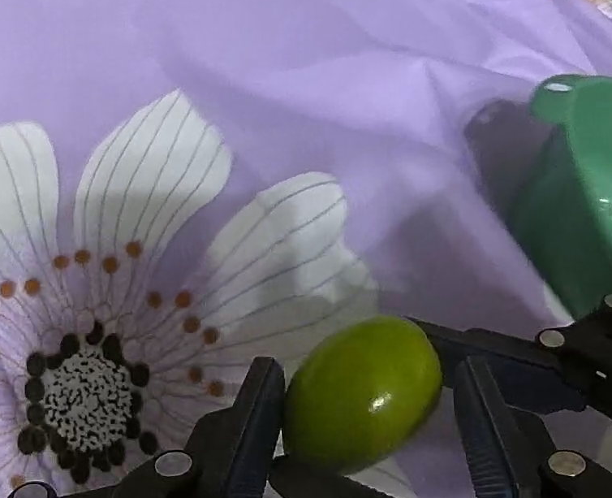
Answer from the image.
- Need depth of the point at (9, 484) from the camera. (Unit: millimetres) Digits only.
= 129
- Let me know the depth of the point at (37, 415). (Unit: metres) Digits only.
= 0.140
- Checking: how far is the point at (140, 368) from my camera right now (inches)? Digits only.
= 6.3
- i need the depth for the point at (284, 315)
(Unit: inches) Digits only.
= 7.4
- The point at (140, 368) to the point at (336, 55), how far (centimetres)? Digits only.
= 21.5
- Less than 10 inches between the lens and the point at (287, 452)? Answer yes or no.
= Yes.
